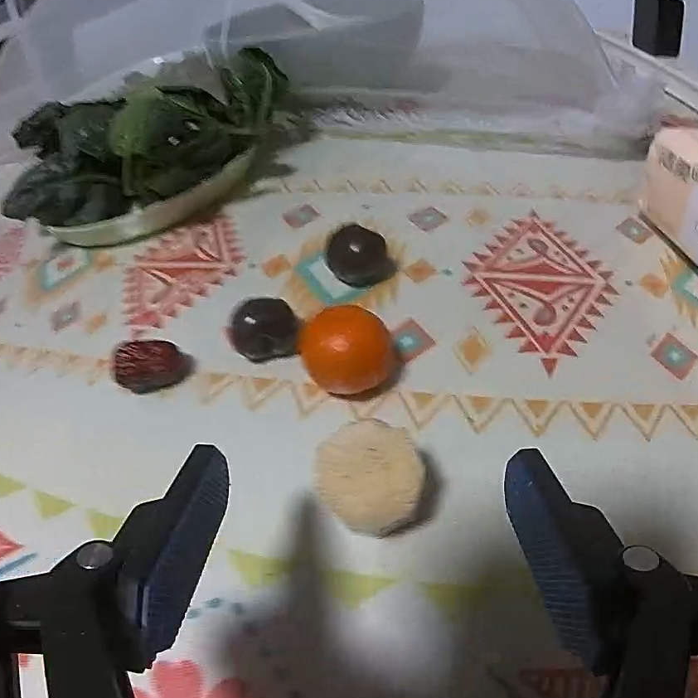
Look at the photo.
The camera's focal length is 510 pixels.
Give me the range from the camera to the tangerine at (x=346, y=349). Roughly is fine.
Roughly 0.17 m.

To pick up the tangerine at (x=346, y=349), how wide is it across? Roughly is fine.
Roughly 0.03 m.

